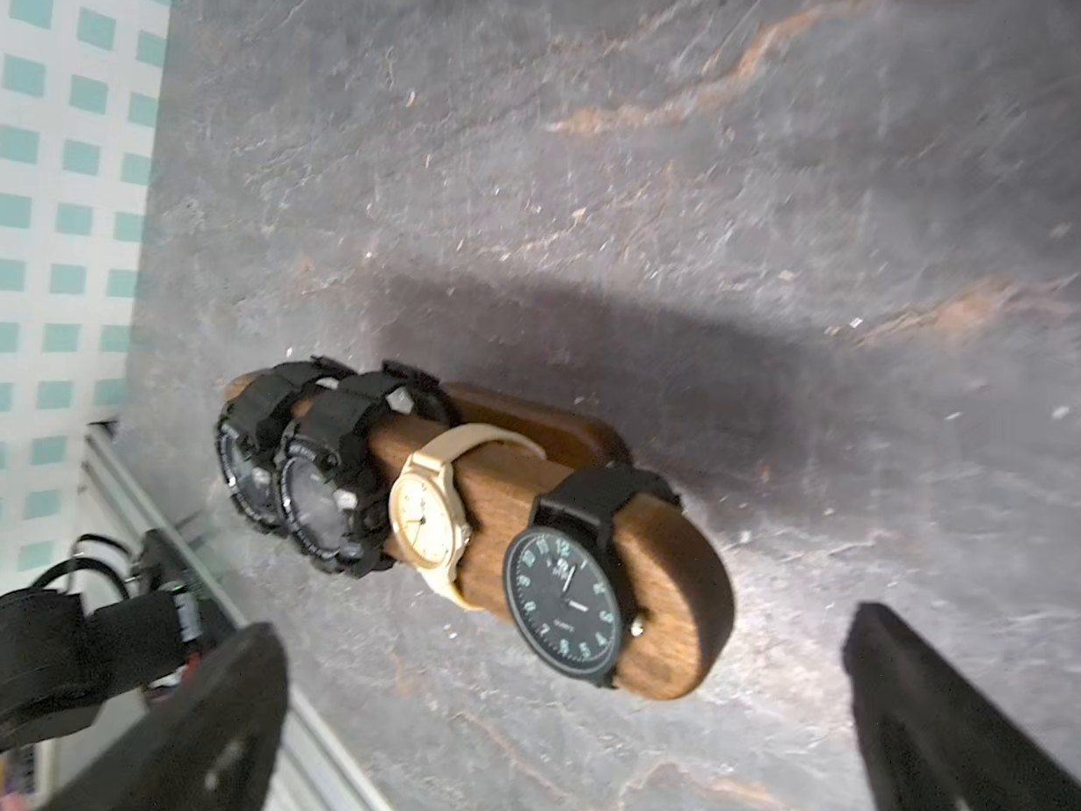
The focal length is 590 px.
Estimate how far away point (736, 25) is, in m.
0.23
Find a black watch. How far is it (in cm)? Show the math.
Pixel: (255, 417)
Endpoints: (235, 506), (303, 360)
Span in pixels = √((303 − 235)² + (506 − 360)²) = 161 px
True span ≈ 6.9 cm
Depth = focal length × true span ÷ span in pixels = 590 × 6.9 ÷ 161 = 25.3 cm
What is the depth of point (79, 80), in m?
0.60
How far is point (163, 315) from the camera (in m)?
0.56
